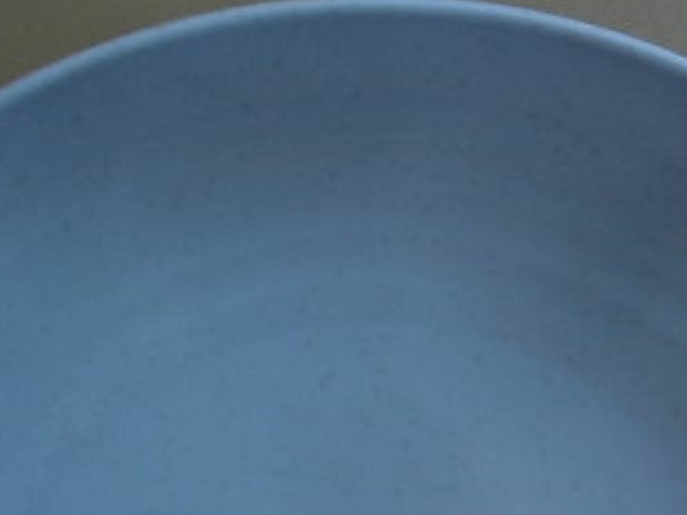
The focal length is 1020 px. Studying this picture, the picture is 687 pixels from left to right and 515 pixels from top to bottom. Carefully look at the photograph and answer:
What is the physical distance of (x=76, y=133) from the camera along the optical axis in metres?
0.159

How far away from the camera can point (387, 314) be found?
0.581 ft

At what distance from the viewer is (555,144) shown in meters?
0.171

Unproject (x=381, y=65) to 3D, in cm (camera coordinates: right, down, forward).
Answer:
(0.6, -3.1, 16.5)

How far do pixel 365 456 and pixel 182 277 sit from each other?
44mm

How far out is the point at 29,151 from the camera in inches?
6.19

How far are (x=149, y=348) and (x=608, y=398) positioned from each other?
8.0 centimetres

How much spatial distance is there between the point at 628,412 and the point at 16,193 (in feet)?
0.355

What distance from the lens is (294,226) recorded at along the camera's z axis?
0.175 meters

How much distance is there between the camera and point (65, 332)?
0.554ft

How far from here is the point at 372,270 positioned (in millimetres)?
178

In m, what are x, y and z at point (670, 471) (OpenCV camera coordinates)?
(0.056, 0.037, 0.175)

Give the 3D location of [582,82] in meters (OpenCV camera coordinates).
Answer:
(0.038, -0.028, 0.167)

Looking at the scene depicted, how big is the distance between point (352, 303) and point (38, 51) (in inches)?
2.86

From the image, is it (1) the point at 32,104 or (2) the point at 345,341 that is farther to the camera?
(2) the point at 345,341

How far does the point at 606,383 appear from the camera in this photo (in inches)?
6.97

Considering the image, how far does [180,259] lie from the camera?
6.79 inches

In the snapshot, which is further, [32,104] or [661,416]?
[661,416]

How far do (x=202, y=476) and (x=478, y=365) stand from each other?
0.051 m
